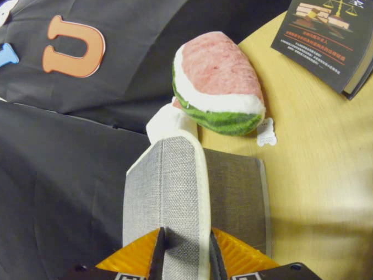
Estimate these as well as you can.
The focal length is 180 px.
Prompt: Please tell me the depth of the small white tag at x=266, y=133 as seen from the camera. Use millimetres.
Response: It's roughly 280 millimetres from the lens.

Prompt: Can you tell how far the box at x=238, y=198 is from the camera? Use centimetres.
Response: It's roughly 19.9 centimetres from the lens.

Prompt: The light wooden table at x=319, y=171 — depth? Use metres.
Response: 0.185 metres, roughly.

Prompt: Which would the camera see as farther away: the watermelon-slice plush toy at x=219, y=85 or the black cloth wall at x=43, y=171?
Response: The more distant is the black cloth wall.

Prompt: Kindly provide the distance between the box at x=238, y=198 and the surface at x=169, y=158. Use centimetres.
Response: 10.4 centimetres or so.

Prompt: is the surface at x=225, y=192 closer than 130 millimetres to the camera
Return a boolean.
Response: false

